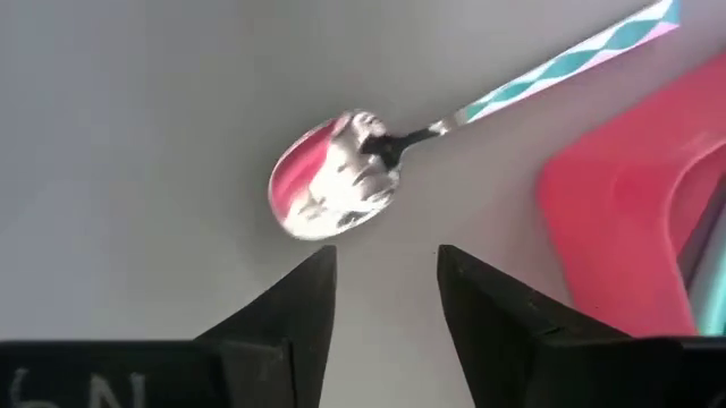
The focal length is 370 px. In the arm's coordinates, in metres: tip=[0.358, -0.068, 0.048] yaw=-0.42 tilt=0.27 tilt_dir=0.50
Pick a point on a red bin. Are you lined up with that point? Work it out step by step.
Red bin: at (624, 227)
Going straight down, the gripper lands at: (365, 225)
Error right in the image ≈ 0.087 m
Error up in the image ≈ 0.006 m
Image right, in the arm's axes = (cos(yaw), sin(yaw)) = (cos(-0.42), sin(-0.42)) = (0.913, -0.408)
Image up, in the arm's axes = (-sin(yaw), cos(yaw)) = (0.408, 0.913)
Move = error right × image right + error up × image up = 0.087 × (0.913, -0.408) + 0.006 × (0.408, 0.913) = (0.082, -0.030) m
New position = tip + move = (0.358, -0.068) + (0.082, -0.030) = (0.440, -0.098) m
Distance to move = √(0.082² + (-0.030)²) = 0.087 m
Lined up (within 0.02 m)? 0.087 ≥ 0.02, so no
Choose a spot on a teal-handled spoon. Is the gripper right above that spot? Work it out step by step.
Teal-handled spoon: at (339, 186)
Going straight down, the gripper lands at: (365, 225)
Error right in the image ≈ -0.013 m
Error up in the image ≈ 0.019 m
Image right, in the arm's axes = (cos(yaw), sin(yaw)) = (cos(-0.42), sin(-0.42)) = (0.913, -0.408)
Image up, in the arm's axes = (-sin(yaw), cos(yaw)) = (0.408, 0.913)
Move = error right × image right + error up × image up = -0.013 × (0.913, -0.408) + 0.019 × (0.408, 0.913) = (-0.004, 0.023) m
New position = tip + move = (0.358, -0.068) + (-0.004, 0.023) = (0.354, -0.045) m
Distance to move = √((-0.004)² + 0.023²) = 0.023 m
Lined up (within 0.02 m)? 0.023 ≥ 0.02, so no
